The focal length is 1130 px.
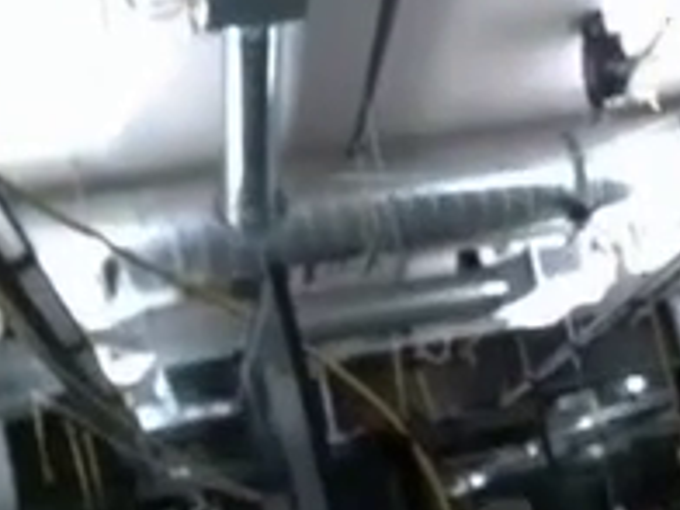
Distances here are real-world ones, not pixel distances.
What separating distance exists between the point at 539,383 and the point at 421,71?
190.9cm

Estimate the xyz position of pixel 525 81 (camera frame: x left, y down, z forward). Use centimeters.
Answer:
(-74.8, -68.9, 450.7)

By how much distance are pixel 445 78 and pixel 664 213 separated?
1369mm

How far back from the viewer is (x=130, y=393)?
5.440 m

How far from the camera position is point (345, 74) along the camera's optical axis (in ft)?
14.030

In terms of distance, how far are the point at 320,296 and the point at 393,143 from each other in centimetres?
96.0

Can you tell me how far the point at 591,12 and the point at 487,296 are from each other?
1704 mm

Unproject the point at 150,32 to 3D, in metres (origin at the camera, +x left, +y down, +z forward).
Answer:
(0.557, -0.679, 3.749)

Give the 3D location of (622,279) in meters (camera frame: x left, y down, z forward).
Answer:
(-1.433, 0.117, 5.586)

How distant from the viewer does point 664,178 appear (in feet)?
15.764

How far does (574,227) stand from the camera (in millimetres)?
5019

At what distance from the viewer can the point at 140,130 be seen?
4231mm

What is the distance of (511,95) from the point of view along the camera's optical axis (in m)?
4.572

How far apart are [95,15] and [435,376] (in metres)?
2.659

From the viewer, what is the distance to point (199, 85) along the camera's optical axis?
404.4 centimetres

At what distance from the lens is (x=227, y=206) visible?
180.04 inches

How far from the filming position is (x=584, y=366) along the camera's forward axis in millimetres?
5517
